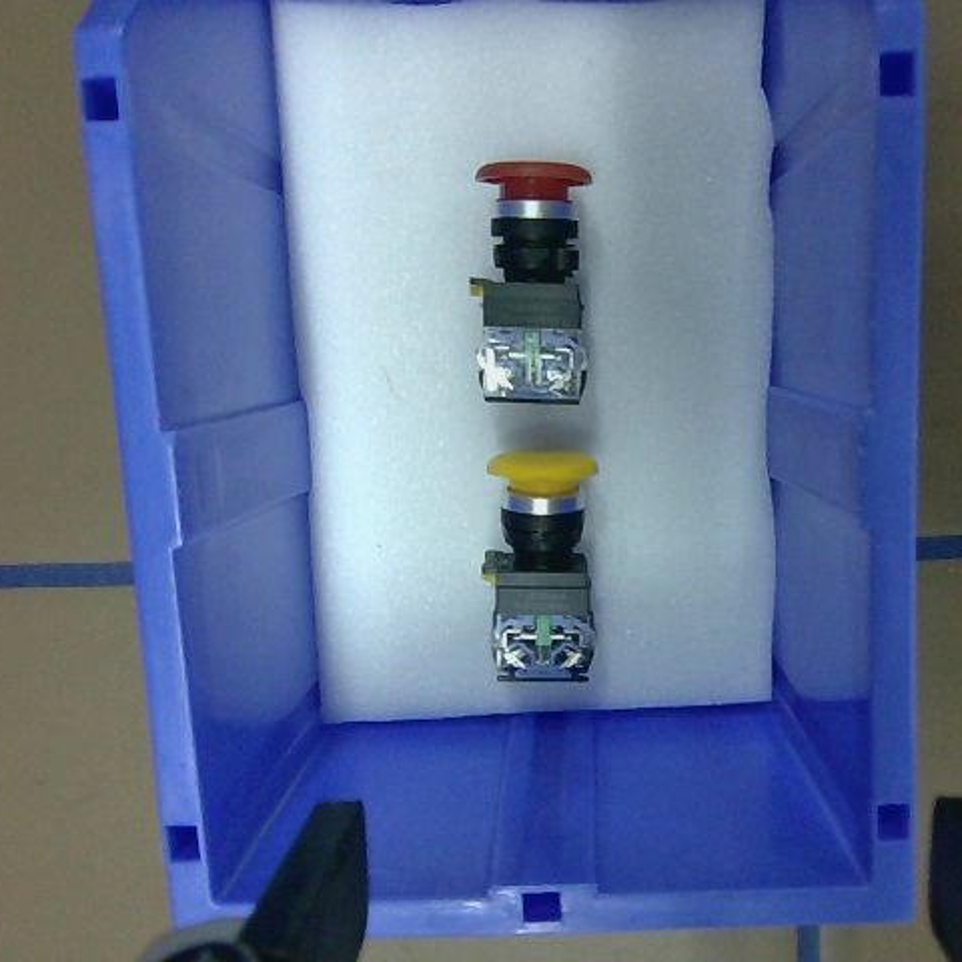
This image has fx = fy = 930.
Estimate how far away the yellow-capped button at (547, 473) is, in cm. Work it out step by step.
Real size ≈ 3.5 cm
Edge pixels: (492, 473), (594, 473)
Size in pixels = 594 - 492 = 102 px
Distance from the camera = focal length × real size / size in pixels = 930 × 3.5 / 102 = 31.9 cm
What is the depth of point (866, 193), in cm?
23.2
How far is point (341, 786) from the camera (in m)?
0.313
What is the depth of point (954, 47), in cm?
34.9
